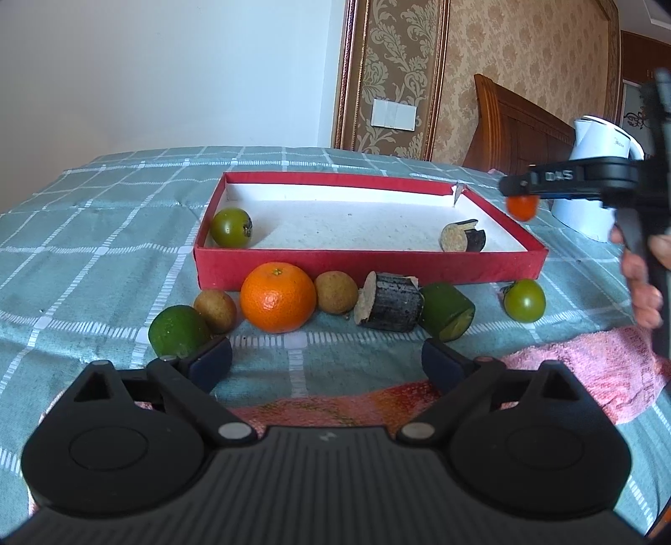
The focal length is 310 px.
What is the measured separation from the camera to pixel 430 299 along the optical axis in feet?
0.595

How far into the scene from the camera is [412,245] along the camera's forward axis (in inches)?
11.89

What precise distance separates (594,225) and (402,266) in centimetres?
50.6

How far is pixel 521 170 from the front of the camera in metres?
1.205

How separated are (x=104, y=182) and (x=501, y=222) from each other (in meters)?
0.578

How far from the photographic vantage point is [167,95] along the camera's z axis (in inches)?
27.64

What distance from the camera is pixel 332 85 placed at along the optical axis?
0.825m

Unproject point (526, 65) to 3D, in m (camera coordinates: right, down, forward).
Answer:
(1.000, -0.999, 1.084)

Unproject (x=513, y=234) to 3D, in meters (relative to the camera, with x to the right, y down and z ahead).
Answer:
(0.211, -0.035, 0.309)

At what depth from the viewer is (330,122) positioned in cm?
87.6

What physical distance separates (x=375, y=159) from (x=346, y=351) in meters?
0.572

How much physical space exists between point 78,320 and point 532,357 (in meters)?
0.285

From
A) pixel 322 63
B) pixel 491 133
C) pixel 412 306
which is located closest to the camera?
pixel 412 306

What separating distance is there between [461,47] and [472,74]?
134 mm

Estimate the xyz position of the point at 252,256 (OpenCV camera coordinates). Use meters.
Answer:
(-0.047, -0.005, 0.194)

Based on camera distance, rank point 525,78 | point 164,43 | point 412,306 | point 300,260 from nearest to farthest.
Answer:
point 412,306 < point 300,260 < point 164,43 < point 525,78

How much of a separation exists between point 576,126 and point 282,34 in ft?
2.648

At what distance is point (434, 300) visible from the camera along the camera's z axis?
7.08 inches

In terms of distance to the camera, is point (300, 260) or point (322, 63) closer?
point (300, 260)

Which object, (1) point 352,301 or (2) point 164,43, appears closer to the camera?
(1) point 352,301

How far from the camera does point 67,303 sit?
168 millimetres

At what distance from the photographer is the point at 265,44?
0.734m

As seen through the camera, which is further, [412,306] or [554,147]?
[554,147]
